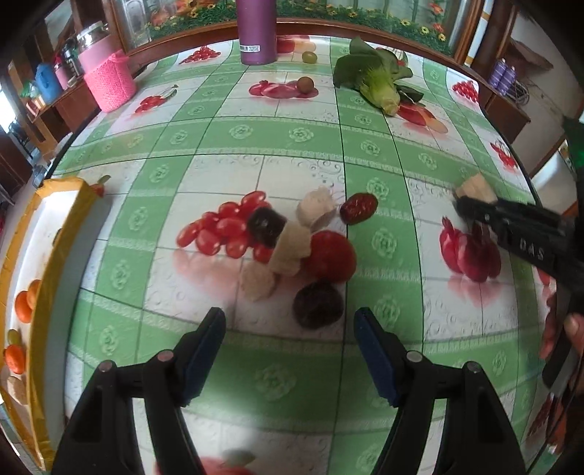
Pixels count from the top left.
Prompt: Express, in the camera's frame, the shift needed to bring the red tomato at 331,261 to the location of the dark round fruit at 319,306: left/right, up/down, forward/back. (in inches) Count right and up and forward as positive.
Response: [-0.3, -0.9, -0.2]

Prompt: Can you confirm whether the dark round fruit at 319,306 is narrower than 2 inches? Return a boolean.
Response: true

